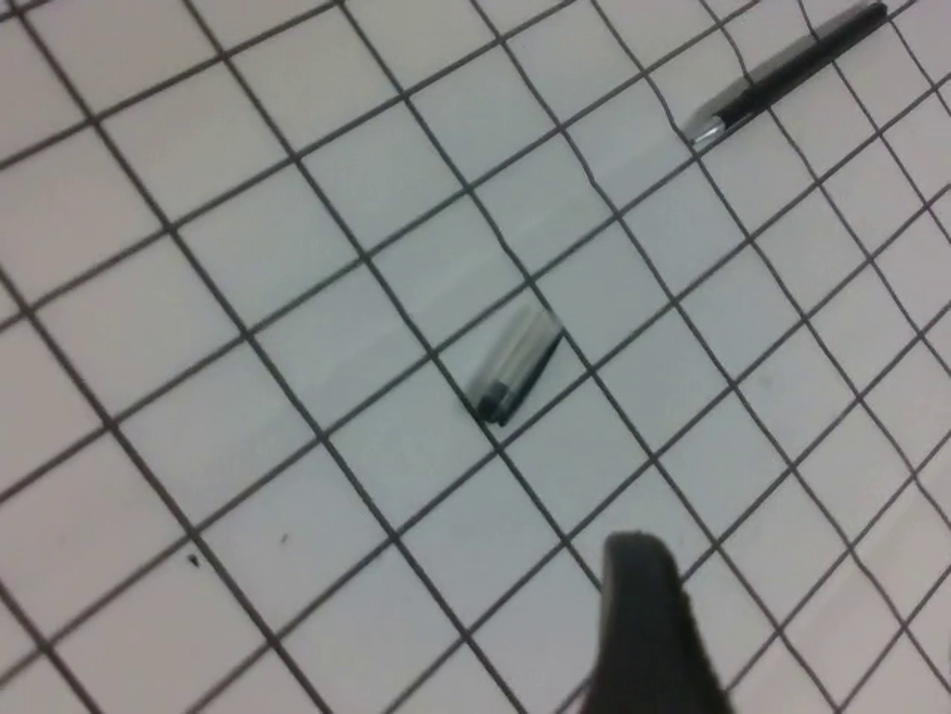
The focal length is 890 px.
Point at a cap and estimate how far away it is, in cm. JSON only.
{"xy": [516, 372], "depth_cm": 35.9}
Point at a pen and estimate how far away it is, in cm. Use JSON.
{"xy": [788, 70], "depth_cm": 44.3}
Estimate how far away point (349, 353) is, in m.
0.339
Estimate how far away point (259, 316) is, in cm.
33.0
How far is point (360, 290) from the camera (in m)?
0.346
